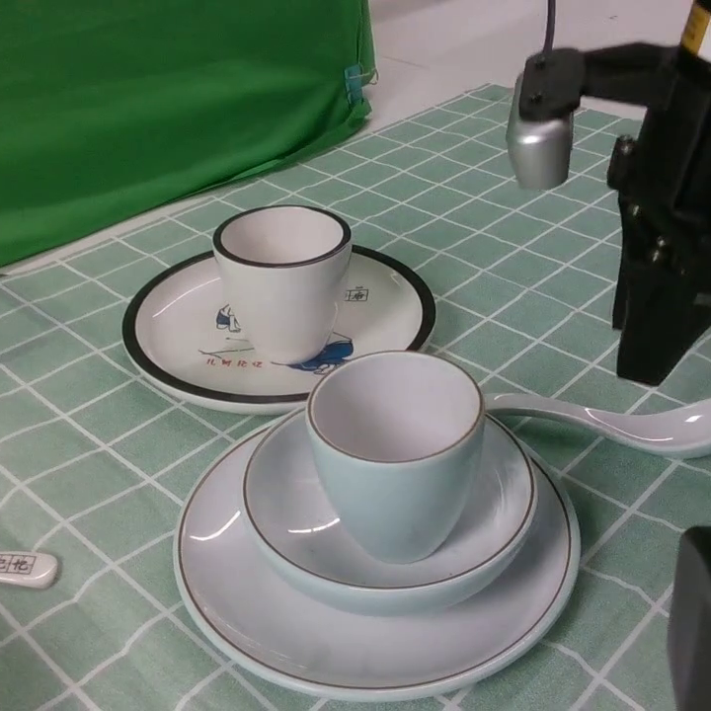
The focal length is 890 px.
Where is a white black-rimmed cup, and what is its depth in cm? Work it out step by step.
Position in the image: (284, 243)
Edge pixels: (282, 204), (282, 362)
Span in the image = 362 - 204 = 158 px
True span ≈ 9.4 cm
Depth = focal length * true span / span in the image = 890 * 9.4 / 158 = 52.9 cm
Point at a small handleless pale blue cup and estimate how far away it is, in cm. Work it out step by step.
Position in the image: (394, 408)
Edge pixels: (382, 351), (424, 557)
Span in the image = sqrt((424 - 382)^2 + (557 - 351)^2) = 210 px
True span ≈ 9.1 cm
Depth = focal length * true span / span in the image = 890 * 9.1 / 210 = 38.6 cm
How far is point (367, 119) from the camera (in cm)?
88.6
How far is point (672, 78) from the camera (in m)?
0.36
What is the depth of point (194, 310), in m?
0.58
